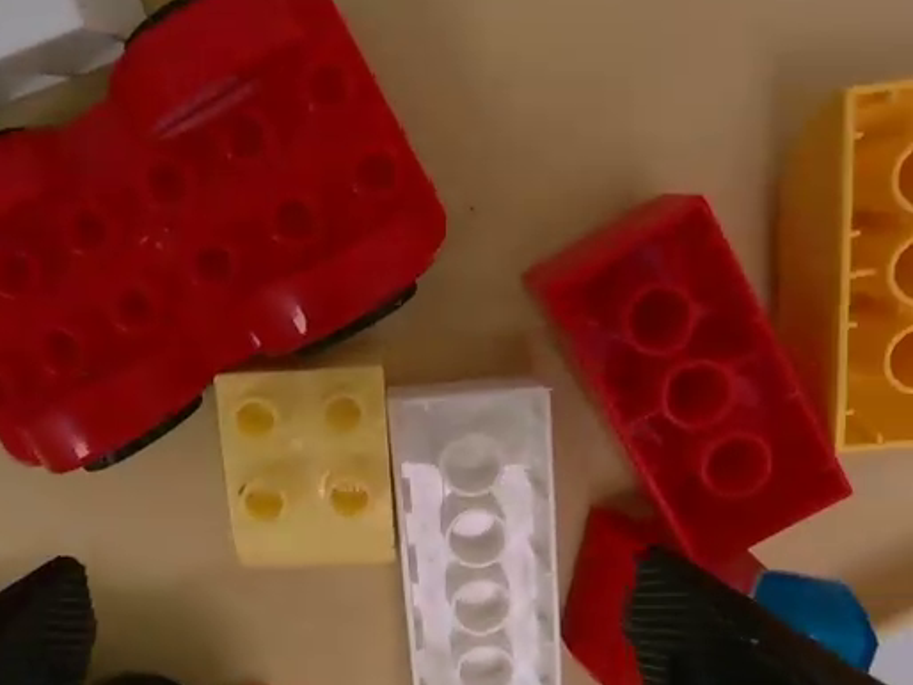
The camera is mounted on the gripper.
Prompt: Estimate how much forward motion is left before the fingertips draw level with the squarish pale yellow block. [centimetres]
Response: 4

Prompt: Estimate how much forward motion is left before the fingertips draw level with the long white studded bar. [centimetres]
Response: 4

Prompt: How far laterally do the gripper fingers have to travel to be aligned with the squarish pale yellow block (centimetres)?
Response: left by 1

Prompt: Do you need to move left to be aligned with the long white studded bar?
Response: no

